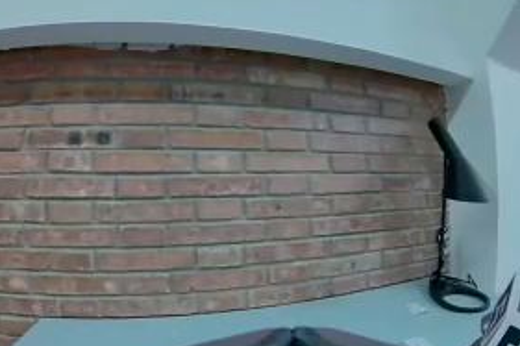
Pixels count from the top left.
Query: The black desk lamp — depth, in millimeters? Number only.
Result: 654
